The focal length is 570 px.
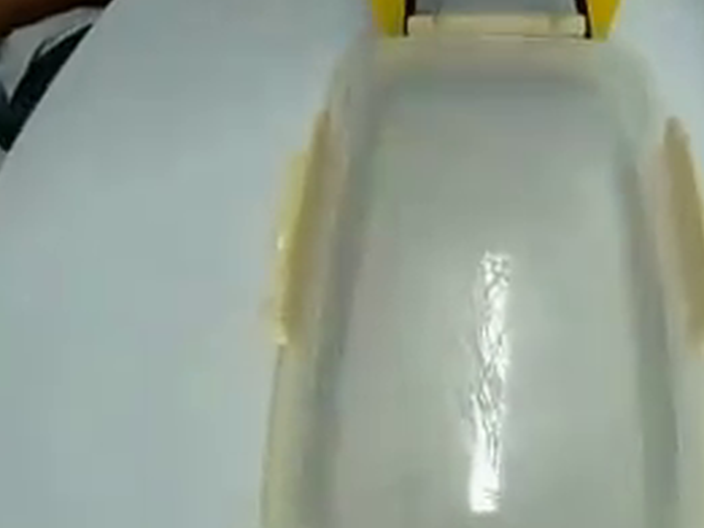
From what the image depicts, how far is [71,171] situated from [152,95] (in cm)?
5.6

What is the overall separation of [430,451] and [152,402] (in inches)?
4.03

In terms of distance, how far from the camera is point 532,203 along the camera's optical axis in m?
0.164

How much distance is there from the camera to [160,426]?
0.177 m

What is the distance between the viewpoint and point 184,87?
0.272 meters

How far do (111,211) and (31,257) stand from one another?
0.047 m

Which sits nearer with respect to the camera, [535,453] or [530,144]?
[535,453]

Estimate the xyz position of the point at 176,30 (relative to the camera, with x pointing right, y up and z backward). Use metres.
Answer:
(-0.109, 0.137, -0.307)

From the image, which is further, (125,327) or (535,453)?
(125,327)

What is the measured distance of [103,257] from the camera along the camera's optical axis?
222 millimetres

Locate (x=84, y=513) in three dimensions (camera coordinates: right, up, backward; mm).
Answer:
(-96, -80, -167)

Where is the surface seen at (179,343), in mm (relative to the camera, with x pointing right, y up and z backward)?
(-61, -26, -193)

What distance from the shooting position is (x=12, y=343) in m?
0.211

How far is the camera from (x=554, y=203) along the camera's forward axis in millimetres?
162

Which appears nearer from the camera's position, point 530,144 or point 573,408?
point 573,408

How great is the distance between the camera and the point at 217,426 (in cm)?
17.4

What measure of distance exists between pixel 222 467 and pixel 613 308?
125 mm

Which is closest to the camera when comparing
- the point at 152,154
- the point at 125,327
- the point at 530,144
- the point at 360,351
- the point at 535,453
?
the point at 535,453

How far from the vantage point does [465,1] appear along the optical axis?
10.73 inches

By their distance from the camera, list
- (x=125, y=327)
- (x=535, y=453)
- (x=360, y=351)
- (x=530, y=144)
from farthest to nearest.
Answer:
(x=125, y=327)
(x=530, y=144)
(x=360, y=351)
(x=535, y=453)

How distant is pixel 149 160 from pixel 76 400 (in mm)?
110

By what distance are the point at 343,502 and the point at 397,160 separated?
0.109m

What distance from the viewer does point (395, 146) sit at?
0.626ft
